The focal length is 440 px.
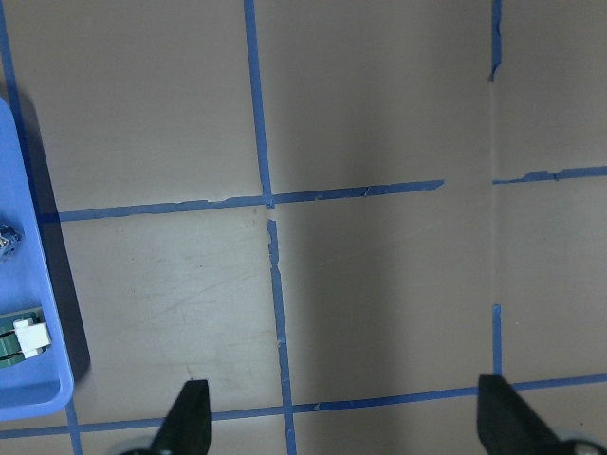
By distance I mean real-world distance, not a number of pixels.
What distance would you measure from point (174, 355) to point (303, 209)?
0.702ft

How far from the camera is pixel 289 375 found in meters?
0.49

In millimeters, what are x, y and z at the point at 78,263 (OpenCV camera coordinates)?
(-239, 37, 461)

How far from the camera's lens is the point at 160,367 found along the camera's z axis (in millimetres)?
483

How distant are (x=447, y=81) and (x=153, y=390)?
17.92 inches

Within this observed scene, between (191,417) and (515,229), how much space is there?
43.7cm

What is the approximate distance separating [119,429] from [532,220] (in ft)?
1.68

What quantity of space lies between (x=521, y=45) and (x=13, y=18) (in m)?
0.50

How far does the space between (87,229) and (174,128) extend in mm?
139

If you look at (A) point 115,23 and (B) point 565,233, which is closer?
(A) point 115,23

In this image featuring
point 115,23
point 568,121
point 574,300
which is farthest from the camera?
point 574,300

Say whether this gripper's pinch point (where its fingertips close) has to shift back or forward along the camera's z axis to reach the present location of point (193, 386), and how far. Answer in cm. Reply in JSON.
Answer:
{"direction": "back", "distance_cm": 2.1}

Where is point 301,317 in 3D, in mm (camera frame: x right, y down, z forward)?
(-6, 96, 480)

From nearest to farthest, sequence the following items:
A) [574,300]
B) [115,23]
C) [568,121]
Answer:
[115,23]
[568,121]
[574,300]

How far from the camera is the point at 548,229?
47.5cm

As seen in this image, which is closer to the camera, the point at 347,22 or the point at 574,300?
the point at 347,22

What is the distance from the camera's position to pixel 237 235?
46.2cm

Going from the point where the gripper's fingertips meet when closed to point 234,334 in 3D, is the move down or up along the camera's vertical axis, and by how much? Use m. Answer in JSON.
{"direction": "down", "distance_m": 0.057}

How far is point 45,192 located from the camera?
44.7 cm

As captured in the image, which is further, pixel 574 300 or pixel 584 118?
pixel 574 300

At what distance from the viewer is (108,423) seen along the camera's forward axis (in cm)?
49.2

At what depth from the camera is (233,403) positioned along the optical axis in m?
0.49

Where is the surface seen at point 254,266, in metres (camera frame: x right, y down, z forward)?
(-0.055, 0.040, 0.469)

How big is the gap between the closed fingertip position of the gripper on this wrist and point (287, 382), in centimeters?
35.2

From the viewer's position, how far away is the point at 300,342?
0.48 meters

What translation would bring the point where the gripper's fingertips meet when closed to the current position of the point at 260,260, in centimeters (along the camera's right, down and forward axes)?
(-6.1, -2.4, 30.7)

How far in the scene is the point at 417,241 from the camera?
47.1cm
